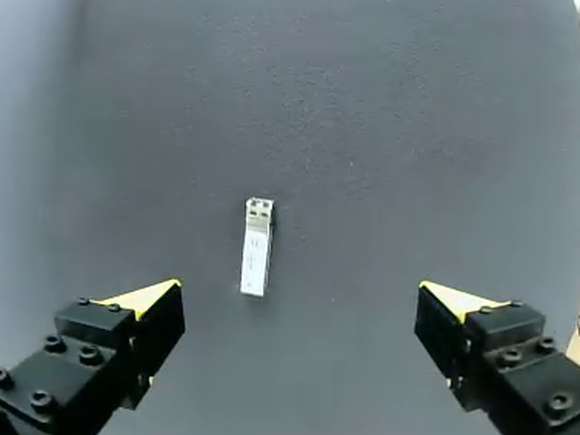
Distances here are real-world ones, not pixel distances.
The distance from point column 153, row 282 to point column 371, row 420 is 17.8 cm.
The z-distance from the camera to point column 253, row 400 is 20.2 cm.
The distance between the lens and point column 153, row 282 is 20.0 cm.
